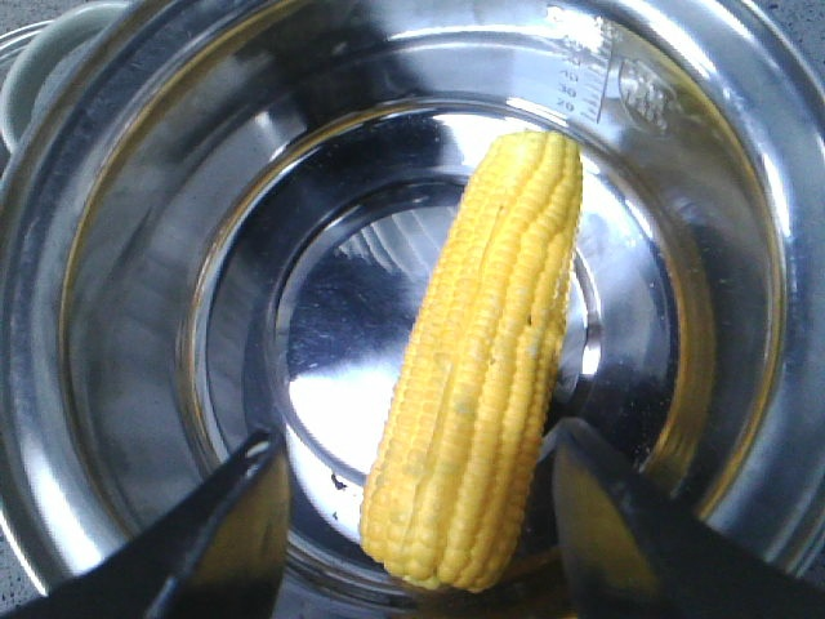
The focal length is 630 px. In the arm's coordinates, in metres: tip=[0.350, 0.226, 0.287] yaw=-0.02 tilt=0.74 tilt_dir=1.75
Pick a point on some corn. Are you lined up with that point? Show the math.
Corn: at (451, 476)
Where the gripper would land if lowered vertically: (464, 491)
Error right in the picture: about -0.003 m
Error up in the picture: about 0.004 m
Picture right, in the arm's axes = (cos(yaw), sin(yaw)) = (cos(-0.02), sin(-0.02)) = (1.000, -0.020)
Picture up, in the arm's axes = (-sin(yaw), cos(yaw)) = (0.020, 1.000)
Move = error right * picture right + error up * picture up = -0.003 * (1.000, -0.020) + 0.004 * (0.020, 1.000) = (-0.003, 0.004) m
Target = tip + move = (0.350, 0.226) + (-0.003, 0.004) = (0.347, 0.230) m
Distance to move = sqrt((-0.003)^2 + 0.004^2) = 0.005 m
Lined up (within 0.02 m)? 0.005 < 0.02, so yes
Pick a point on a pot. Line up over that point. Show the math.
Pot: at (230, 203)
Where the gripper would land if lowered vertically: (464, 491)
Error right in the picture: about -0.089 m
Error up in the picture: about 0.114 m
Picture right, in the arm's axes = (cos(yaw), sin(yaw)) = (cos(-0.02), sin(-0.02)) = (1.000, -0.020)
Picture up, in the arm's axes = (-sin(yaw), cos(yaw)) = (0.020, 1.000)
Move = error right * picture right + error up * picture up = -0.089 * (1.000, -0.020) + 0.114 * (0.020, 1.000) = (-0.087, 0.116) m
Target = tip + move = (0.350, 0.226) + (-0.087, 0.116) = (0.263, 0.342) m
Distance to move = sqrt((-0.087)^2 + 0.116^2) = 0.145 m
Lined up before moving (within 0.02 m)? 0.145 >= 0.02, so no
